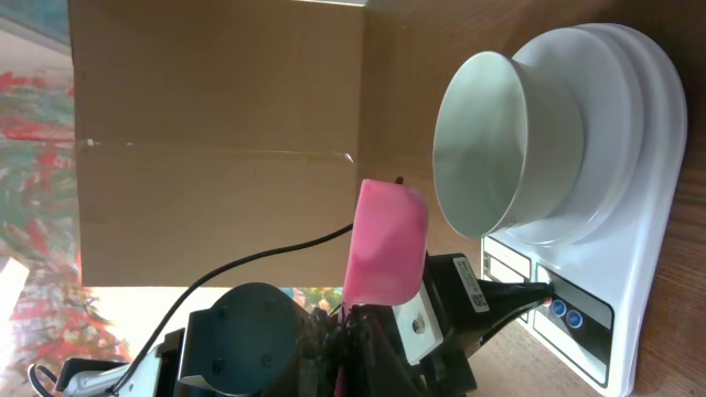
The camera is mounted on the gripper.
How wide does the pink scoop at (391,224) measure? That'd be about 22 millimeters.
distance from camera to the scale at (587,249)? Close to 217 millimeters.
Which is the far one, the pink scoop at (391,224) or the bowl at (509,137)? The bowl, it's more distant.
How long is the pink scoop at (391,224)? About 36 millimeters, I think.
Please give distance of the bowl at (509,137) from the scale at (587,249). approx 95 millimeters
